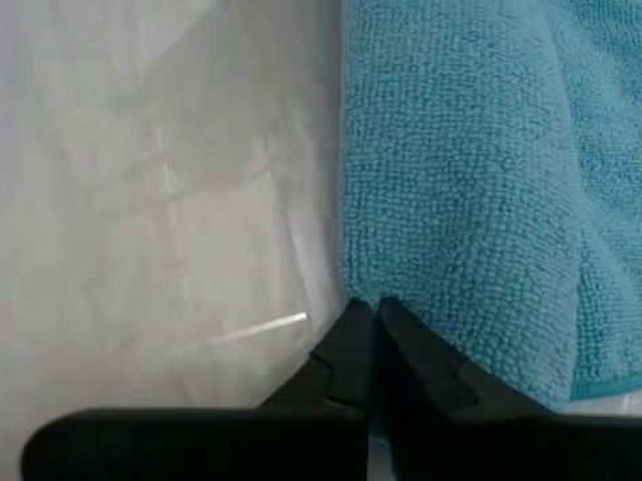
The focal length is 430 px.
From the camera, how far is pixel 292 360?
0.369 feet

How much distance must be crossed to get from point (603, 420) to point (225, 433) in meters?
0.03

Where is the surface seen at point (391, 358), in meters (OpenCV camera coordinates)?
(0.014, 0.023, 0.085)

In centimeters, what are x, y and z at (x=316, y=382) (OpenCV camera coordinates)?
(-0.1, 2.1, 6.4)

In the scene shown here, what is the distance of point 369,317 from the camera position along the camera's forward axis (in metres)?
0.09

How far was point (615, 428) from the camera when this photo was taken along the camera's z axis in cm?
3.4

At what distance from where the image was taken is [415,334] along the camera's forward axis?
0.274 feet

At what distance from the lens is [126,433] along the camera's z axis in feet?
0.12

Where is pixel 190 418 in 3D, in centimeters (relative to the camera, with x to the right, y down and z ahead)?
(-1.0, 1.4, 3.5)

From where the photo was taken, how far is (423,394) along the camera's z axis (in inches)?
2.61

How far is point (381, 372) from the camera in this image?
9.1 centimetres

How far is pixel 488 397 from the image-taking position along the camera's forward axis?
0.06 m

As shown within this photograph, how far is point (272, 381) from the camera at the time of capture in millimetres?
110
